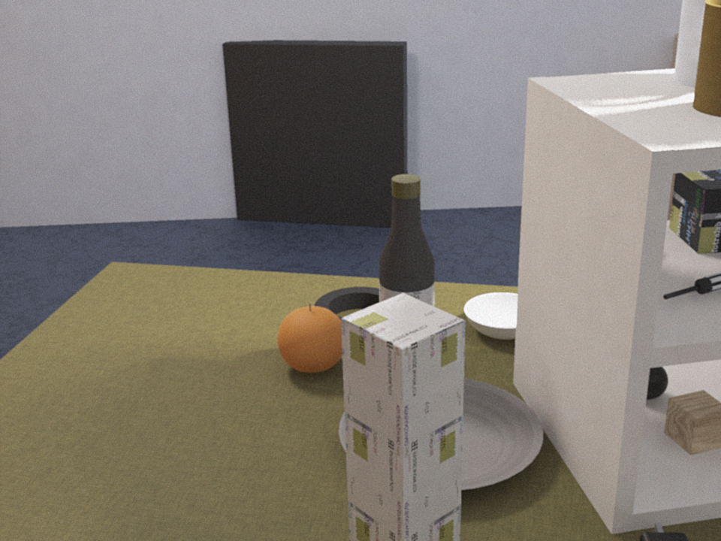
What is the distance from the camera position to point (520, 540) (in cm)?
77.9

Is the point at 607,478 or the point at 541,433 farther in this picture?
the point at 541,433

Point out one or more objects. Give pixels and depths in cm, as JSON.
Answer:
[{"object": "bowl", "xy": [493, 315], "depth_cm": 115.4}, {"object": "cube", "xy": [694, 421], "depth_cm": 84.1}]

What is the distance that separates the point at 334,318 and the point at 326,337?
30mm

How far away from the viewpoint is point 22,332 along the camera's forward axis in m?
3.24

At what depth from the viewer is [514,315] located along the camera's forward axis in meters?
1.15

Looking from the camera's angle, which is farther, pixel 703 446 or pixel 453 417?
pixel 703 446

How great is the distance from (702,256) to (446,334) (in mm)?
335

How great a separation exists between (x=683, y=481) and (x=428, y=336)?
1.037 ft

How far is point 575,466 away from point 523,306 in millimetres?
179

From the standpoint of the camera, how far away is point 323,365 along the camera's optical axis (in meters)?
1.02

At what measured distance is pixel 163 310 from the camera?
3.955 ft

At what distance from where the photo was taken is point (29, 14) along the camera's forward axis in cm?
384.8

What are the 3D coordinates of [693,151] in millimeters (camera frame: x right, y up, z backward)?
(238, 85, -654)

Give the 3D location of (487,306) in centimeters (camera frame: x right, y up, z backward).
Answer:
(16.1, -4.6, -115.7)

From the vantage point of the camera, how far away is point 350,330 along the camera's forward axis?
695 mm

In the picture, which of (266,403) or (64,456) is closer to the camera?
(64,456)

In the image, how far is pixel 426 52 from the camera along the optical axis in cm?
399.6
